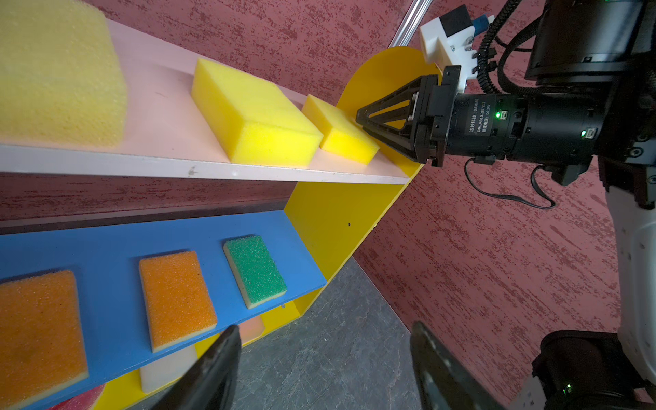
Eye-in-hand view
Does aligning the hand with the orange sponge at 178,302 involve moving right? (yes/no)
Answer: no
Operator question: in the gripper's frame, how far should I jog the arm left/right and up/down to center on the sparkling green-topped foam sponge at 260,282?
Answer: left: 10.4 cm / down: 19.3 cm
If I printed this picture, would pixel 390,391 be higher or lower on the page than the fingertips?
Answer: lower
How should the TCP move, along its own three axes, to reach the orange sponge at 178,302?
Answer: left: 19.0 cm / down: 15.6 cm / forward: 15.7 cm
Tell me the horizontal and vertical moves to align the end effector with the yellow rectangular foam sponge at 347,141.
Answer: right: 2.7 cm / up: 3.1 cm
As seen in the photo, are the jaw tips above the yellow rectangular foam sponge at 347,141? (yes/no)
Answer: no
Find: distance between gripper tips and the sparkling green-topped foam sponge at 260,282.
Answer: 31.6 cm
